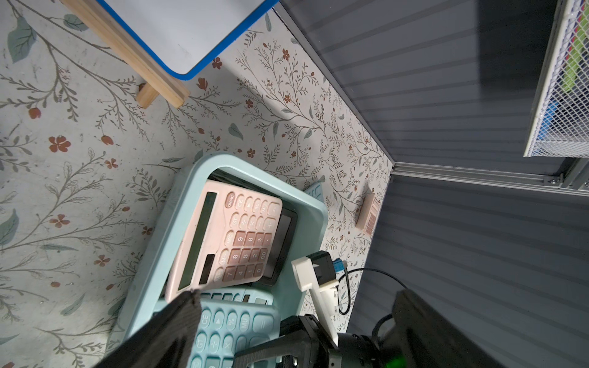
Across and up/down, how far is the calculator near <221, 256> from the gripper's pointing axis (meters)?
left: 0.085 m, down: 0.093 m
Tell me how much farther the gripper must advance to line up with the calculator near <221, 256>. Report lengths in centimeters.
11.9 cm
